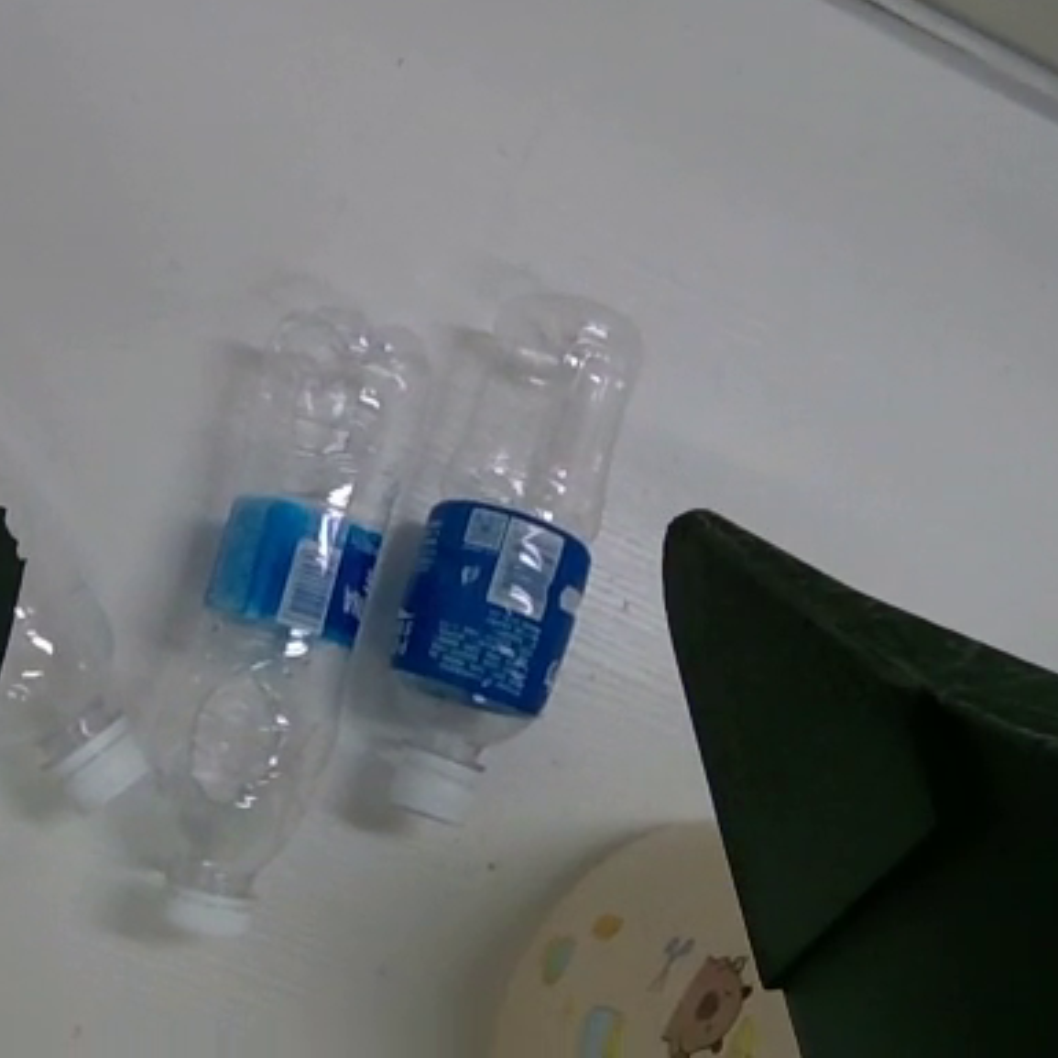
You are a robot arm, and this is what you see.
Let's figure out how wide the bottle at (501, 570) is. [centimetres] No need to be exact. ~6 cm
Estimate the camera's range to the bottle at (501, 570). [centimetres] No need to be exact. ~39 cm
